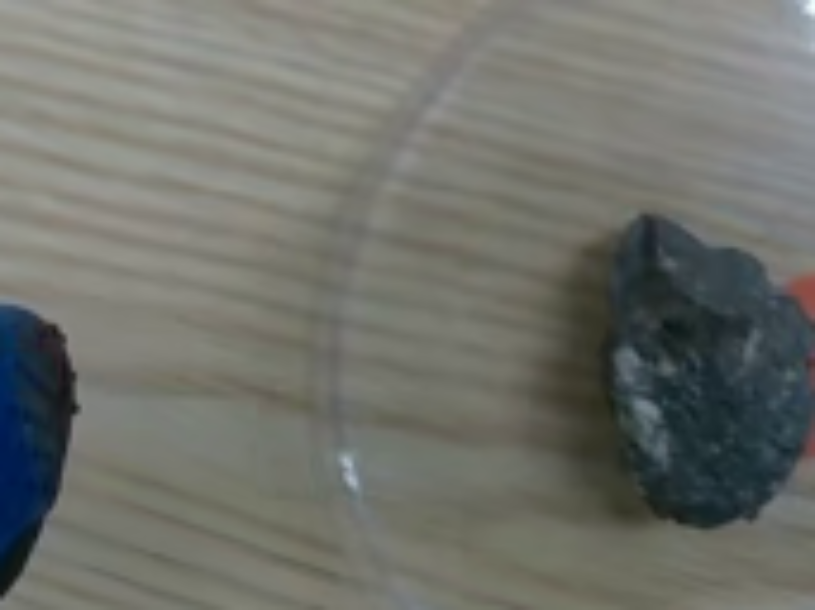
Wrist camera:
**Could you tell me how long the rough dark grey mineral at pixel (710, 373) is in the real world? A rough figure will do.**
0.03 m.

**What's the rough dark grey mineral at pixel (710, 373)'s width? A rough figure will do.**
0.02 m.

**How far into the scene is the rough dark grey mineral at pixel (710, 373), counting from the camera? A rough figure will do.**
0.12 m.

